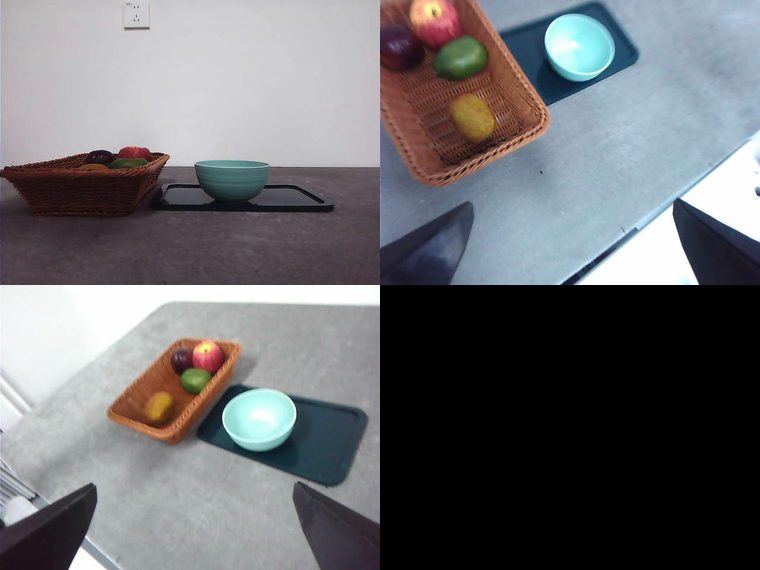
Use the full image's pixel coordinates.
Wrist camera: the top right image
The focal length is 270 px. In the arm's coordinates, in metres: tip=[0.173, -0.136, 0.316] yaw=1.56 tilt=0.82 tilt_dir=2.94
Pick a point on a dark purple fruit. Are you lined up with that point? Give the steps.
Dark purple fruit: pixel (399, 46)
Where the gripper would land if lowered straight down: (535, 250)
Offset right in the picture: about -0.213 m
Offset up in the picture: about 0.262 m
Picture right, in the arm's axes = (cos(yaw), sin(yaw)) = (cos(1.56), sin(1.56)) = (0.011, 1.000)
Picture up, in the arm's axes = (-sin(yaw), cos(yaw)) = (-1.000, 0.011)
Move = offset right * picture right + offset up * picture up = -0.213 * (0.011, 1.000) + 0.262 * (-1.000, 0.011) = (-0.264, -0.210) m
New position = tip + move = (0.173, -0.136) + (-0.264, -0.210) = (-0.091, -0.346) m
Distance to move = sqrt((-0.264)^2 + (-0.210)^2) = 0.337 m
Lined up (within 0.02 m)? 0.337 >= 0.02, so no
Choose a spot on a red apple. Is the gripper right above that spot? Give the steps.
Red apple: pixel (434, 20)
Where the gripper would land if lowered straight down: (535, 250)
Offset right in the picture: about -0.169 m
Offset up in the picture: about 0.302 m
Picture right, in the arm's axes = (cos(yaw), sin(yaw)) = (cos(1.56), sin(1.56)) = (0.011, 1.000)
Picture up, in the arm's axes = (-sin(yaw), cos(yaw)) = (-1.000, 0.011)
Move = offset right * picture right + offset up * picture up = -0.169 * (0.011, 1.000) + 0.302 * (-1.000, 0.011) = (-0.304, -0.166) m
New position = tip + move = (0.173, -0.136) + (-0.304, -0.166) = (-0.131, -0.302) m
Distance to move = sqrt((-0.304)^2 + (-0.166)^2) = 0.346 m
Lined up (within 0.02 m)? 0.346 >= 0.02, so no
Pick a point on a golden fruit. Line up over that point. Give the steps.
Golden fruit: pixel (472, 117)
Where the gripper would land if lowered straight down: (535, 250)
Offset right in the picture: about -0.102 m
Offset up in the picture: about 0.167 m
Picture right, in the arm's axes = (cos(yaw), sin(yaw)) = (cos(1.56), sin(1.56)) = (0.011, 1.000)
Picture up, in the arm's axes = (-sin(yaw), cos(yaw)) = (-1.000, 0.011)
Move = offset right * picture right + offset up * picture up = -0.102 * (0.011, 1.000) + 0.167 * (-1.000, 0.011) = (-0.168, -0.100) m
New position = tip + move = (0.173, -0.136) + (-0.168, -0.100) = (0.005, -0.236) m
Distance to move = sqrt((-0.168)^2 + (-0.100)^2) = 0.196 m
Lined up already (within 0.02 m)? 0.196 >= 0.02, so no
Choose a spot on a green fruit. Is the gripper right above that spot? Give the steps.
Green fruit: pixel (461, 57)
Where the gripper would land if lowered straight down: (535, 250)
Offset right in the picture: about -0.130 m
Offset up in the picture: about 0.261 m
Picture right, in the arm's axes = (cos(yaw), sin(yaw)) = (cos(1.56), sin(1.56)) = (0.011, 1.000)
Picture up, in the arm's axes = (-sin(yaw), cos(yaw)) = (-1.000, 0.011)
Move = offset right * picture right + offset up * picture up = -0.130 * (0.011, 1.000) + 0.261 * (-1.000, 0.011) = (-0.262, -0.127) m
New position = tip + move = (0.173, -0.136) + (-0.262, -0.127) = (-0.089, -0.263) m
Distance to move = sqrt((-0.262)^2 + (-0.127)^2) = 0.291 m
Lined up (within 0.02 m)? 0.291 >= 0.02, so no
